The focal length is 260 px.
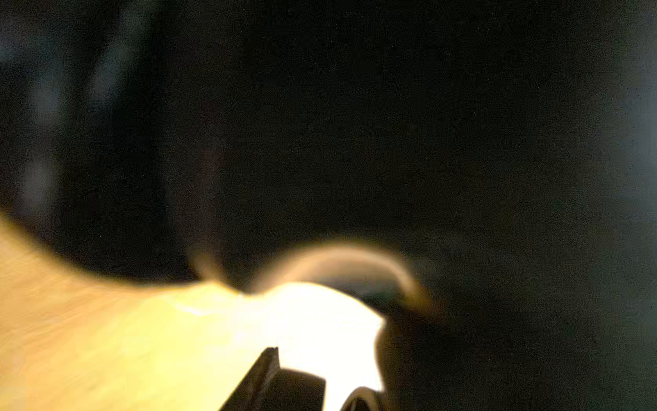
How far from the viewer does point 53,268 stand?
0.287 meters

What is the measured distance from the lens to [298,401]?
0.070m

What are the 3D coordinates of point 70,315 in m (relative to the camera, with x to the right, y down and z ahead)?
(-0.265, 0.106, 0.283)

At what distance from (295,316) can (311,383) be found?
198 mm

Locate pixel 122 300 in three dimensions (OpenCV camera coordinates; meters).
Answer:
(-0.210, 0.092, 0.279)

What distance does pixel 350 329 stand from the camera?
0.258 meters

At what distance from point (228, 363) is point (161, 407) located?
80 millimetres

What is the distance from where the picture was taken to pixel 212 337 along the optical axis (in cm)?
26.9

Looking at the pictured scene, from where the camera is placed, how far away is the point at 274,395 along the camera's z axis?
70mm

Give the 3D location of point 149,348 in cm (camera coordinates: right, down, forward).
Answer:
(-18.1, 13.6, 27.4)

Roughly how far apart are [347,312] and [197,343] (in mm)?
154

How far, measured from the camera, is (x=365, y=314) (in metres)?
0.258

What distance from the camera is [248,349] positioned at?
266 mm

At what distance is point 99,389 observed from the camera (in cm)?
27.6

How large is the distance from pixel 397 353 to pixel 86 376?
14.27 inches

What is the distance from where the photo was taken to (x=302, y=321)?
0.862ft
